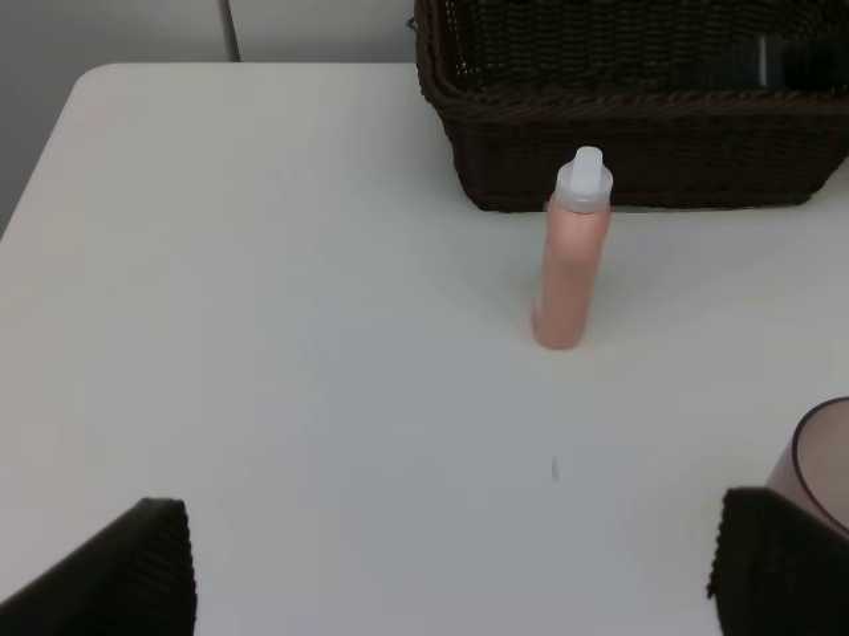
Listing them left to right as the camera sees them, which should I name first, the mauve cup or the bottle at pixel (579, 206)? the bottle
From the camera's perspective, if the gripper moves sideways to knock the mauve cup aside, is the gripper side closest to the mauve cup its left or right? right
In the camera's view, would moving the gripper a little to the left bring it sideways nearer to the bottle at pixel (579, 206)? no
